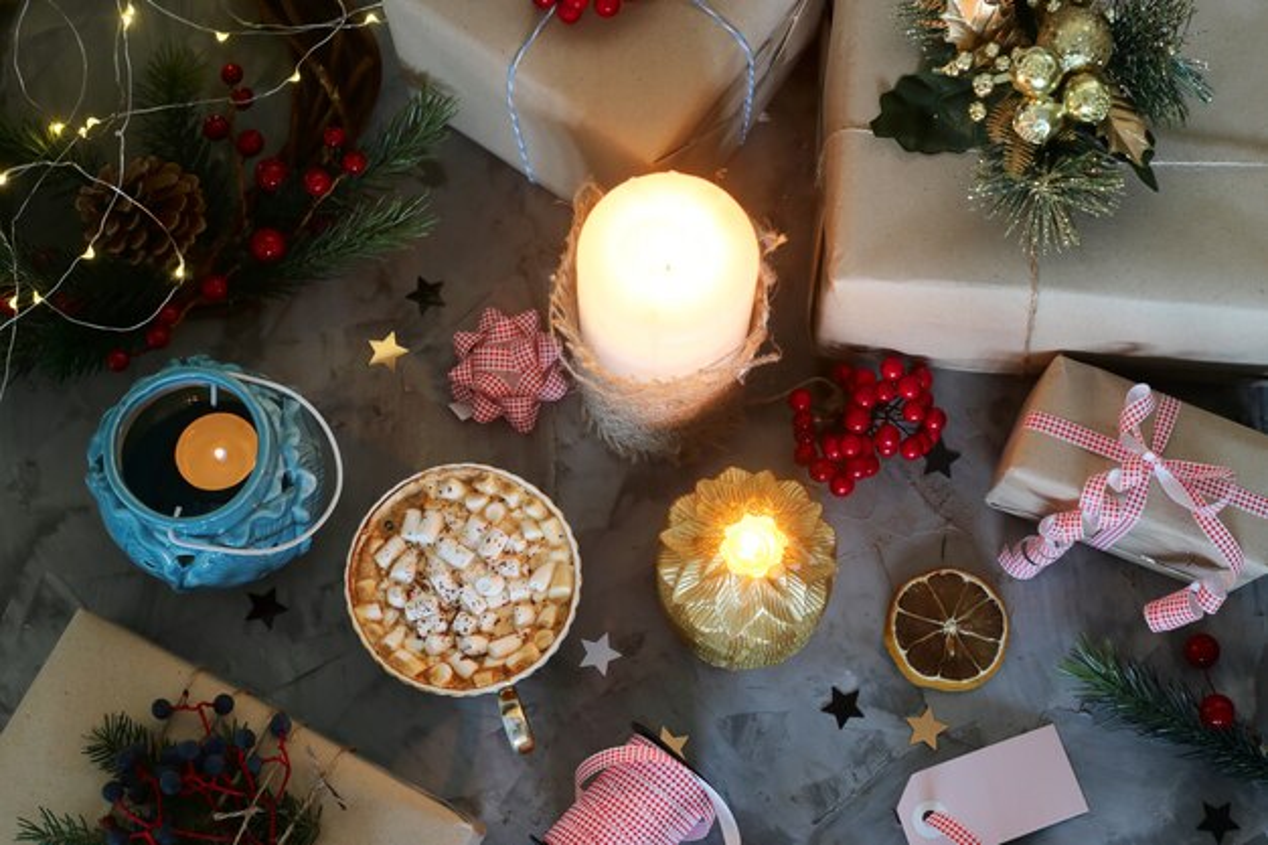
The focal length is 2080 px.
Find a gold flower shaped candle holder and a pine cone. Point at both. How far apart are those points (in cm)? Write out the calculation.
Gold flower shaped candle holder: pixel (746, 568), depth: about 88.2 cm
Pine cone: pixel (144, 211), depth: about 92.0 cm
Difference across the image: about 30.6 cm
Depth difference = 92.0 - 88.2 = 3.8 cm
Straight-line distance = sqrt(difference across the image^2 + depth difference^2) = sqrt(30.6^2 + 3.8^2) = 30.8 cm
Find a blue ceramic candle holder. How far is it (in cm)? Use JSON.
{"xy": [215, 517], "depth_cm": 86.7}
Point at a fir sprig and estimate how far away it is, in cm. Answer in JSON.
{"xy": [1048, 193], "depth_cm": 87.2}
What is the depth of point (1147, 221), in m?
0.896
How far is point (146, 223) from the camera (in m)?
0.924
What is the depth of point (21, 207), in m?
0.990
